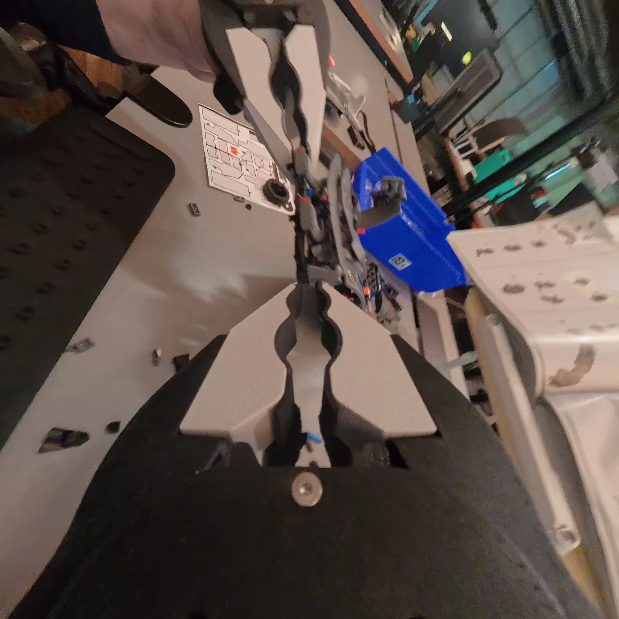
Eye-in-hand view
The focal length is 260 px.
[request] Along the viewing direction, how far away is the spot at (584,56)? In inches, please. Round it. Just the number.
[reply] 176
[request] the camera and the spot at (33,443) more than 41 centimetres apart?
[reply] nope
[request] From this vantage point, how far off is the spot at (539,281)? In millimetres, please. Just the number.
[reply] 326
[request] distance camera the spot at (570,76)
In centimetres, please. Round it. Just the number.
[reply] 489
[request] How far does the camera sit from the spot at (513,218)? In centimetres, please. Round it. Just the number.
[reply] 259
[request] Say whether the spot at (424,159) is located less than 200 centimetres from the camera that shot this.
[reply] nope
